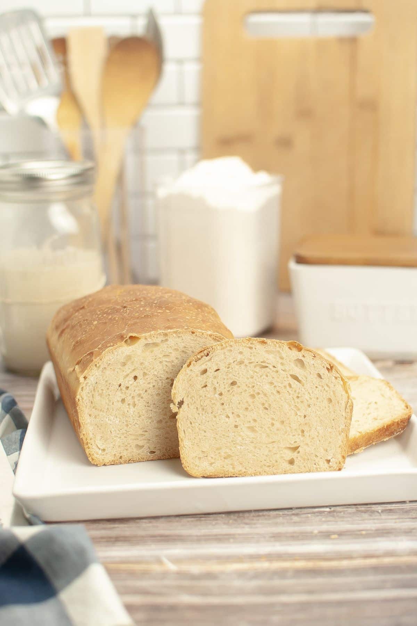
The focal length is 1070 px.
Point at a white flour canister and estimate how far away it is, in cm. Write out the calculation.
Location: (222, 241)
Edge pixels: (205, 161), (244, 335)
Span in the image = √((244 − 205)² + (335 − 161)²) = 178 px
Real span ≈ 16.0 cm
Depth = focal length × real span / span in the image = 1070 × 16.0 / 178 = 96.2 cm
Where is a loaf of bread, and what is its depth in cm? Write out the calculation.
Location: (127, 367)
Edge pixels: (98, 464), (152, 286)
Span in the image = √((152 − 98)² + (464 − 286)²) = 186 px
Real span ≈ 13.0 cm
Depth = focal length × real span / span in the image = 1070 × 13.0 / 186 = 74.8 cm
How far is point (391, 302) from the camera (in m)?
0.929
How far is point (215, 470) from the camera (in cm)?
72.6
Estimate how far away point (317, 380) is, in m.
0.721
